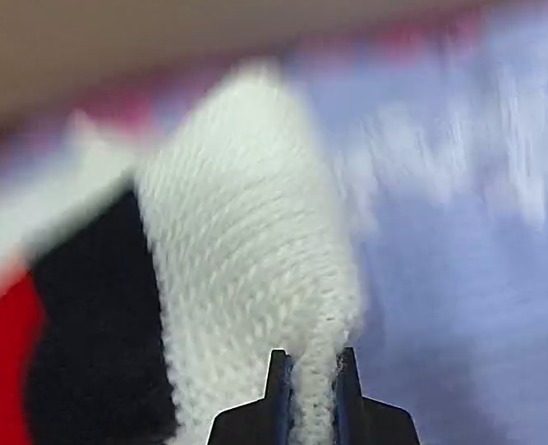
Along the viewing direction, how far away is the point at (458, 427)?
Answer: Around 11.7 centimetres.
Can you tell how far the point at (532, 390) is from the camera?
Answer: Around 11.3 centimetres.
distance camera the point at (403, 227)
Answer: Around 15.8 centimetres.
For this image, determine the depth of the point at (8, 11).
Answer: Around 22.0 centimetres.
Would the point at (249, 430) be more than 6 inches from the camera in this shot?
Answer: Nope.
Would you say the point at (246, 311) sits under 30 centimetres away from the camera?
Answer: Yep.
